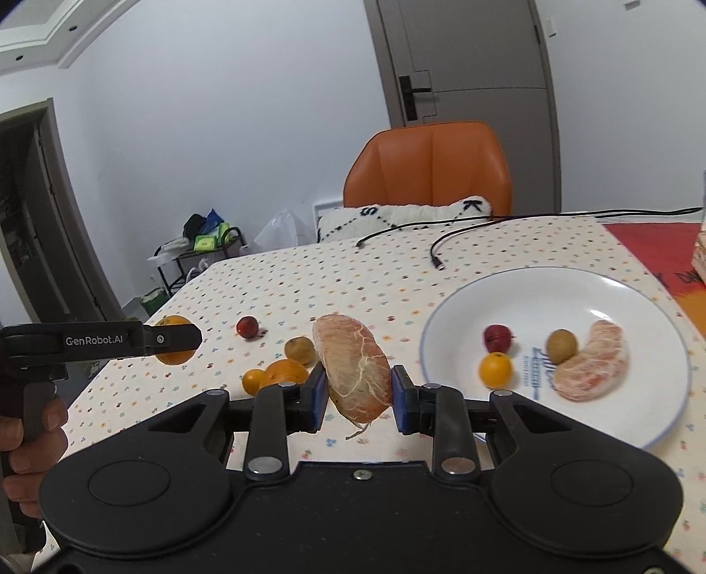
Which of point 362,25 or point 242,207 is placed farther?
point 242,207

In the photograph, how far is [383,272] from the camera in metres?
0.43

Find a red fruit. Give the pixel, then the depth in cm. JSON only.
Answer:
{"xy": [247, 326], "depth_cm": 34.4}

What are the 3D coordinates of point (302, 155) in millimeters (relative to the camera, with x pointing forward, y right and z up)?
(1684, -334, 747)

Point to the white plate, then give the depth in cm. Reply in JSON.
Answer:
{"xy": [521, 287], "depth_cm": 28.2}

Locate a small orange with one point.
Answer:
[253, 382]

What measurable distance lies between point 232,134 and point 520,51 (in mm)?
1654

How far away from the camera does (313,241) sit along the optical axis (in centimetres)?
178.7

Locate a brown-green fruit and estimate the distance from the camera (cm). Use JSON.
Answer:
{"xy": [561, 345], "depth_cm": 21.2}

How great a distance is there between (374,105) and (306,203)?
0.68m

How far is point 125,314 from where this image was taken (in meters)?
2.30

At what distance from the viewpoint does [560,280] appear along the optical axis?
0.27m

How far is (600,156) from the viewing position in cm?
102.1

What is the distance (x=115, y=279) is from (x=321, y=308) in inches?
109.86

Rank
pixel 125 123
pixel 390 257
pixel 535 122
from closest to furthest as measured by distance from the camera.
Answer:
1. pixel 390 257
2. pixel 535 122
3. pixel 125 123

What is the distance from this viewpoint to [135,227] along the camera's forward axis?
2.05 m

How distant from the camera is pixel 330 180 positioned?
1739 mm

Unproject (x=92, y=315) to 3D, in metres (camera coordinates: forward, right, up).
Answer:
(2.262, -2.475, -0.220)

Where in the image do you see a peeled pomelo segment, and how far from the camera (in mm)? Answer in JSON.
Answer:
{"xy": [353, 371], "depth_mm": 129}

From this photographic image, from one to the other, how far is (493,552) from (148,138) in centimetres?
245.0

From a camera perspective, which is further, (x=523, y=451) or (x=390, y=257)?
(x=390, y=257)

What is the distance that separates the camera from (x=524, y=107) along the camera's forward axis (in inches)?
53.53
